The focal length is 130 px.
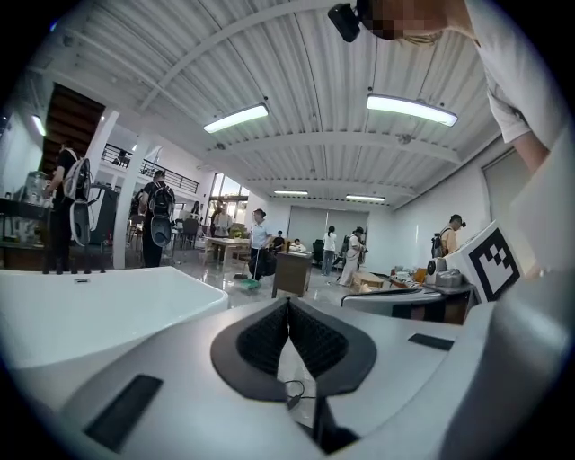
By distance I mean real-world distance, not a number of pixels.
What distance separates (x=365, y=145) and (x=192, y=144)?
3.680 metres

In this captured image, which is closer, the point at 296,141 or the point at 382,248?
the point at 296,141

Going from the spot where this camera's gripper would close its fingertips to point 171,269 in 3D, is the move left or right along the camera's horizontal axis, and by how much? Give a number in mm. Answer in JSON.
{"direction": "left", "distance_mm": 988}

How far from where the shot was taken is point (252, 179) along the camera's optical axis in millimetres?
4560

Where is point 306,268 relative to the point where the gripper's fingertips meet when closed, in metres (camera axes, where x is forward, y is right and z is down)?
(1.769, 0.266, 0.451)

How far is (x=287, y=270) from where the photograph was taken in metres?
1.949

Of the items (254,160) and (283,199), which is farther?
(283,199)

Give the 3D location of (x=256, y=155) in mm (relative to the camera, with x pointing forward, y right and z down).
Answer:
(3116, -775, -1928)

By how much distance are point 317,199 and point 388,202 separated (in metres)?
2.653

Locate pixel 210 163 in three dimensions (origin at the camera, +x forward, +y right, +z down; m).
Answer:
(3.065, -1.998, -1.792)

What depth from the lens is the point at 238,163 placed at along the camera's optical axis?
11.659 ft

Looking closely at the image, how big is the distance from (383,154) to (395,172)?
2.730 feet

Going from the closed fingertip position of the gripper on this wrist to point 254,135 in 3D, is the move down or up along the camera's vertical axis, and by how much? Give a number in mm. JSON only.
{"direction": "up", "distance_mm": 2000}

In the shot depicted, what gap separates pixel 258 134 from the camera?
7.582 ft

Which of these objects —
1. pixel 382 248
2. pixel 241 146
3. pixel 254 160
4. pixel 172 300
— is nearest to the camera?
pixel 172 300

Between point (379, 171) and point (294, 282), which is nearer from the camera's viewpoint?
point (294, 282)

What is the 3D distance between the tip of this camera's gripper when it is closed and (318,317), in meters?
0.035

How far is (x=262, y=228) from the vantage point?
2.418 m

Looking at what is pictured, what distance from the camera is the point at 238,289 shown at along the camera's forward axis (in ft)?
7.050

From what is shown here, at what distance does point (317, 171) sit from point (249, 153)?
72.80 inches

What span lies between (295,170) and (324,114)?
2.023 m

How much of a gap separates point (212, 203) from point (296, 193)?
292.6cm

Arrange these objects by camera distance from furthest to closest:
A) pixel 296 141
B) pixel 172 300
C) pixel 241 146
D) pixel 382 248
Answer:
pixel 382 248, pixel 241 146, pixel 296 141, pixel 172 300

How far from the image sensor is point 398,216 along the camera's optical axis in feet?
13.892

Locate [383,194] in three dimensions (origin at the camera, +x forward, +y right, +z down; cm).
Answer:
(381.3, 310.4, -123.7)

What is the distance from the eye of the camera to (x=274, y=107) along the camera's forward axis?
164.5 cm

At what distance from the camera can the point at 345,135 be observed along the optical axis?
192.1 cm
